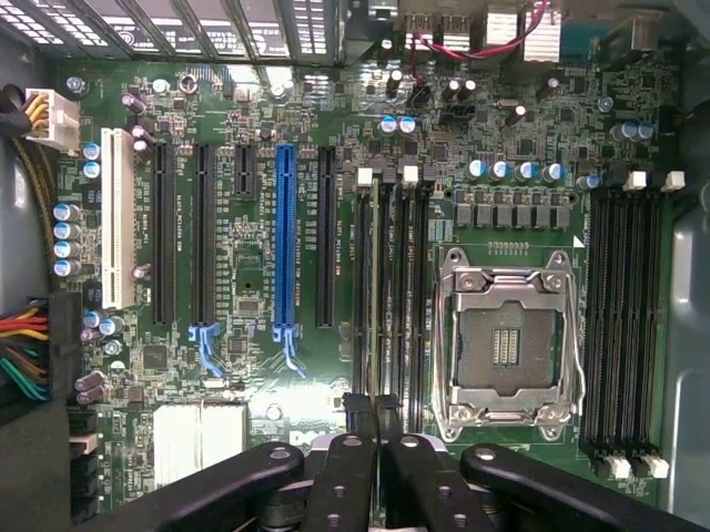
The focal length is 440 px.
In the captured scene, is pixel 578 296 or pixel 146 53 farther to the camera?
pixel 578 296

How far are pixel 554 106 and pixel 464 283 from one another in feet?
0.345

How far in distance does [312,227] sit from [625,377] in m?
0.185

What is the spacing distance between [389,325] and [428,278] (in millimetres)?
32

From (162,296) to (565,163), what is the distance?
21.9cm

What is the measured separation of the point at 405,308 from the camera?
22.8 cm

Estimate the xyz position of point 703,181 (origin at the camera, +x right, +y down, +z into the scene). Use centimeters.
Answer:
(17.7, -4.6, 21.8)

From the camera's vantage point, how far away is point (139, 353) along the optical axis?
224 millimetres

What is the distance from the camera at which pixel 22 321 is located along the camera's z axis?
188mm

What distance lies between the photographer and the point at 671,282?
236 mm

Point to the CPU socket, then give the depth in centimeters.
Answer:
(504, 337), 23.0 centimeters

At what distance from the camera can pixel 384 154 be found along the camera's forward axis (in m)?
0.225

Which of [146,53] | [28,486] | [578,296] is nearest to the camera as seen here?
[28,486]

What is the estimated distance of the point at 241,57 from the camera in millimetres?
213

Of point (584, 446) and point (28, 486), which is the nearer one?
point (28, 486)

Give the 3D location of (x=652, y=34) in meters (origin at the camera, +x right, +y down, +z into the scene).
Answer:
(0.142, -0.112, 0.205)

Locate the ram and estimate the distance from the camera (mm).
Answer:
[375, 288], 227 mm

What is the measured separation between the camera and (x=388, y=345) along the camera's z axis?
0.229 metres

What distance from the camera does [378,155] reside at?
0.734 ft
